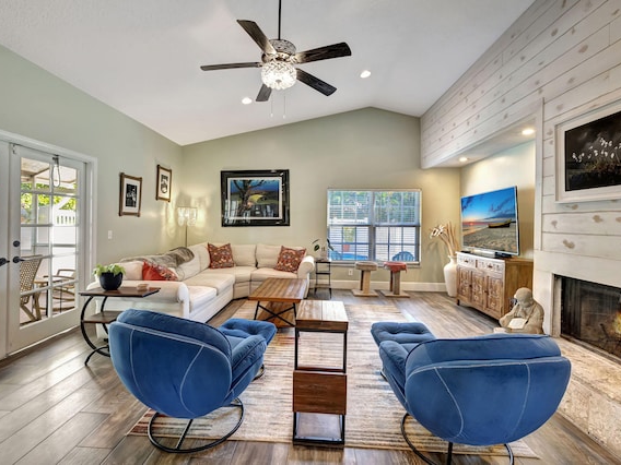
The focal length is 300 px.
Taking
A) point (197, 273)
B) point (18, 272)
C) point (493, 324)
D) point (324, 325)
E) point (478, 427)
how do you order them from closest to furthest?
point (478, 427) → point (324, 325) → point (18, 272) → point (493, 324) → point (197, 273)

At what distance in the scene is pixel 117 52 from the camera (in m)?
2.88

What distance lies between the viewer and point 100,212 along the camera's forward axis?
149 inches

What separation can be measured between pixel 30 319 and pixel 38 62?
2.55 m

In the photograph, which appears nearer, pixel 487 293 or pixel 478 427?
pixel 478 427

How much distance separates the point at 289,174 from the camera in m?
6.00

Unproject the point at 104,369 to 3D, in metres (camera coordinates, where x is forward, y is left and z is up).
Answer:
(2.58, 1.81, -1.20)

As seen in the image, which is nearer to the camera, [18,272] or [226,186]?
[18,272]

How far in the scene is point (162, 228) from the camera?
5270 mm

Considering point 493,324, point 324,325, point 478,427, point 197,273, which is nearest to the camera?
point 478,427

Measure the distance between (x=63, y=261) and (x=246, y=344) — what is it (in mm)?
2900

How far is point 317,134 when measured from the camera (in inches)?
237

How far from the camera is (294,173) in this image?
6003mm

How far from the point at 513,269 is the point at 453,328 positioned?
1.01 meters

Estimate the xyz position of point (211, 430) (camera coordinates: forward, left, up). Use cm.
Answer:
(185, 62, -123)

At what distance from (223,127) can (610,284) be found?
5.44 m

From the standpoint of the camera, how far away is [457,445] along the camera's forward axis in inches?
71.9

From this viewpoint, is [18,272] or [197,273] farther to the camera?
[197,273]

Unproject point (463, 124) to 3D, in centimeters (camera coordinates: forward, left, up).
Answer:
(431, -213, 151)

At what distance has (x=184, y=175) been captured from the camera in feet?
19.9

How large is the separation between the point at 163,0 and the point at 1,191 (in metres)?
2.25

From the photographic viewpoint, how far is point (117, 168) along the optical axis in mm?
4080

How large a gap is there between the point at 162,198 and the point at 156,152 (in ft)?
2.58
